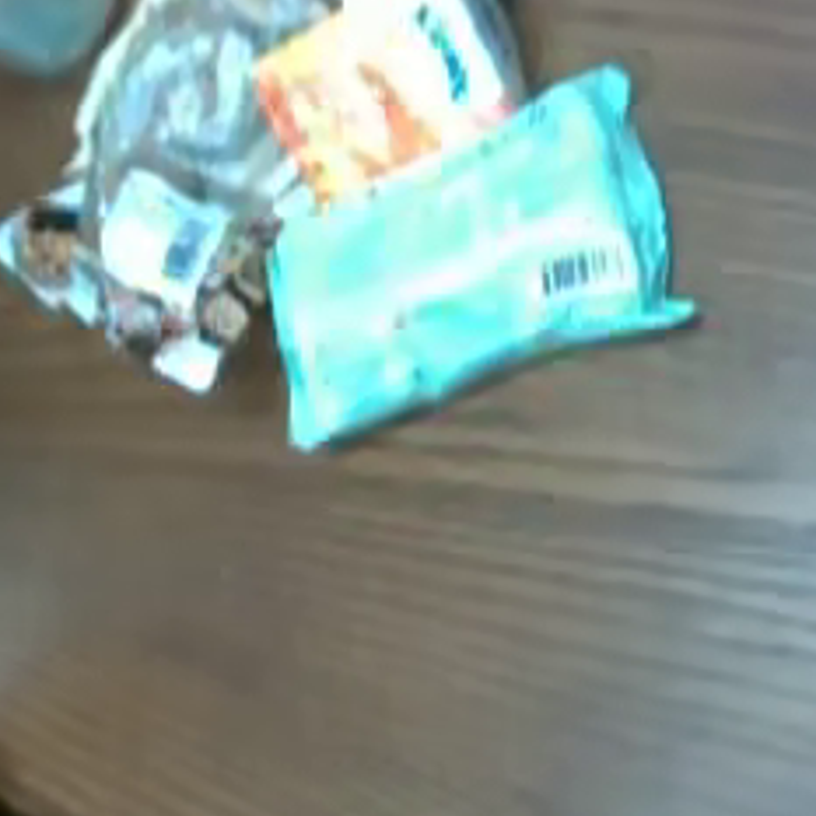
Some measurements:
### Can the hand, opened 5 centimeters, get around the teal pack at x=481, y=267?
No.

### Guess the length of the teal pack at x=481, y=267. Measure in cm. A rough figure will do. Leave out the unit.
12

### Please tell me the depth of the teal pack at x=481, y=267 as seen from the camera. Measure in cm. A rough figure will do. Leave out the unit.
33

